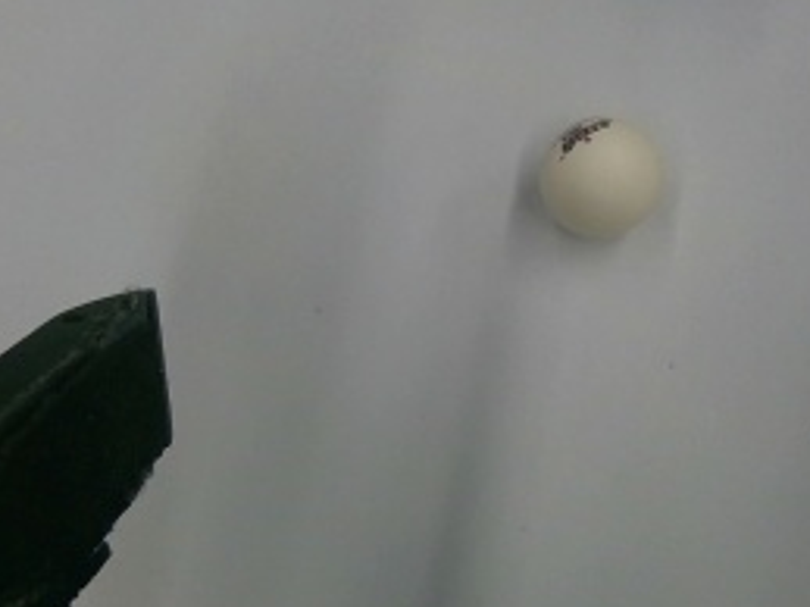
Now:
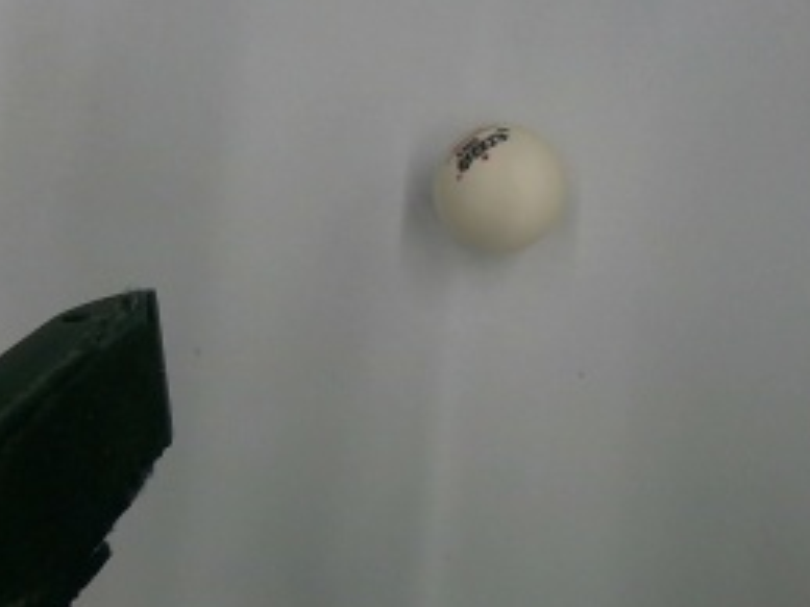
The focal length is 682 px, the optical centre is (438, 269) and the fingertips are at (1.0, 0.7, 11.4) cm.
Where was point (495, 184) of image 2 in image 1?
[592, 165]
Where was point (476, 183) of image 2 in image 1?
[576, 163]
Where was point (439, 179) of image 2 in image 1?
[544, 161]
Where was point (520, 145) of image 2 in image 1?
[619, 133]
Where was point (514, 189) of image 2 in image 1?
[608, 170]
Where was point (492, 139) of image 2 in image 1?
[595, 126]
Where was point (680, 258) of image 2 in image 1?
[779, 258]
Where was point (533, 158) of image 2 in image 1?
[630, 145]
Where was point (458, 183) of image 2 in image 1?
[560, 163]
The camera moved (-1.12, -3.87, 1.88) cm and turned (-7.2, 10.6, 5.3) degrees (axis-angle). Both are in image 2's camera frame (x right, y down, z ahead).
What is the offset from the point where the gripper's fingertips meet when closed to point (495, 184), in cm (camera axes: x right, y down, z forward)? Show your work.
In image 1: (592, 165)
Lens distortion: small
Corrected for the turn = (592, 165) rotated by (7.2, -10.6, -5.3) degrees = (452, 70)
Disparity in y = 70 - 184 = -114 px
Pixels from centre = 70 - 269 = -199 px
Depth = (focal length * move down - pixels from centre * move ahead) / disparity = (682 * (-3.87) - (-199) * 1.88) / (-114) = (-2639.34 - (-374.12)) / (-114) = -2265.22 / (-114) = 19.9 cm
Right of the camera = (x - centre x) * depth / focal length = (495 - 438) * 19.9 / 682 = 1.7 cm
Down from the camera = (y - centre y) * depth / focal length = (184 - 269) * 19.9 / 682 = -2.5 cm
Offset = (right, down, depth) - fingertips = (1.7, -2.5, 19.9) - (1.0, 0.7, 11.4) = (0.7, -3.2, 8.5) cm
Between the fingers? no
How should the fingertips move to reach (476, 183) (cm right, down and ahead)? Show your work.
In image 1: (576, 163)
Lens distortion: small
Corrected for the turn = (576, 163) rotated by (7.2, -10.6, -5.3) degrees = (436, 69)
Disparity in y = 69 - 183 = -114 px
Pixels from centre = 69 - 269 = -200 px
Depth = (focal length * move down - pixels from centre * move ahead) / disparity = (682 * (-3.87) - (-200) * 1.88) / (-114) = (-2639.34 - (-376)) / (-114) = -2263.34 / (-114) = 19.9 cm
Right of the camera = (x - centre x) * depth / focal length = (476 - 438) * 19.9 / 682 = 1.1 cm
Down from the camera = (y - centre y) * depth / focal length = (183 - 269) * 19.9 / 682 = -2.5 cm
Offset = (right, down, depth) - fingertips = (1.1, -2.5, 19.9) - (1.0, 0.7, 11.4) = (0.1, -3.2, 8.5) cm
Between the fingers? no
